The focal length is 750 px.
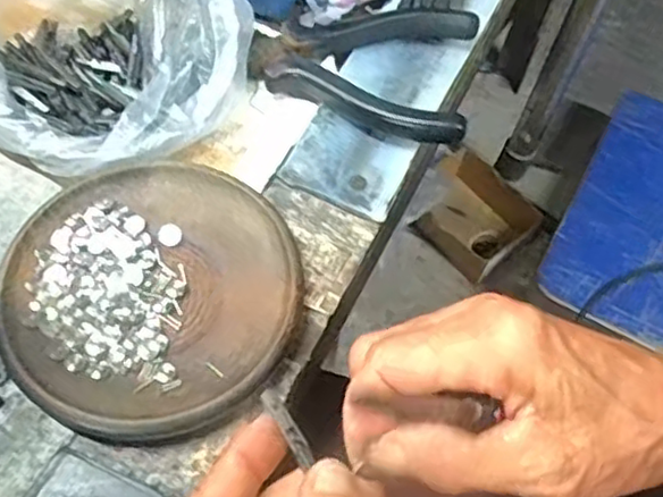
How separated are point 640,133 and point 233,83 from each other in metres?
0.872

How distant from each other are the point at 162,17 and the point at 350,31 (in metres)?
0.091

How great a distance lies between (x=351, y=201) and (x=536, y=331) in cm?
12.9

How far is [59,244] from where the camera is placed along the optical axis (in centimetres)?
29.5

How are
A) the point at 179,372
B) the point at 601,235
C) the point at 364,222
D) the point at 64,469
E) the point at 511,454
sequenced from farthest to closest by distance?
the point at 601,235 → the point at 364,222 → the point at 179,372 → the point at 64,469 → the point at 511,454

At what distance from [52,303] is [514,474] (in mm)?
178

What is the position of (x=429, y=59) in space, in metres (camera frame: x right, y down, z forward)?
(0.048, -0.093, 0.366)

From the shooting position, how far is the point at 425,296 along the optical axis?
1052 mm

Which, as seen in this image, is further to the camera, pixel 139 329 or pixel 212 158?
pixel 212 158

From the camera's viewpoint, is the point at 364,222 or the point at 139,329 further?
the point at 364,222

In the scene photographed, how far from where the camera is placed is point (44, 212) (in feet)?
0.983

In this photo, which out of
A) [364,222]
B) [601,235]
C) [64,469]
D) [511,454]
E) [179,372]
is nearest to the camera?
[511,454]

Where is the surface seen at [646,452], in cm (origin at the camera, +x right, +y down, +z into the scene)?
(9.2, 5.9, 21.7)

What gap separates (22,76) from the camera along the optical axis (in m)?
0.329

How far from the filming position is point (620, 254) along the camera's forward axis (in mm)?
955

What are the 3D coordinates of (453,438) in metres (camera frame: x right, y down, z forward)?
(0.036, 0.057, 0.223)

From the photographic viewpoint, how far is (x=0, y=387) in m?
0.276

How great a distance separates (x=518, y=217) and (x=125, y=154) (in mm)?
841

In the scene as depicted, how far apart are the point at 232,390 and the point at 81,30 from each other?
0.667 ft

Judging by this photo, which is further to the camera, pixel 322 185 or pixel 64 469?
pixel 322 185

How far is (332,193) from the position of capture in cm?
32.8

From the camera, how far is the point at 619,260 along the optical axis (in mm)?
950

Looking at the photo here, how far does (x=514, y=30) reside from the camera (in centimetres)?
116.6
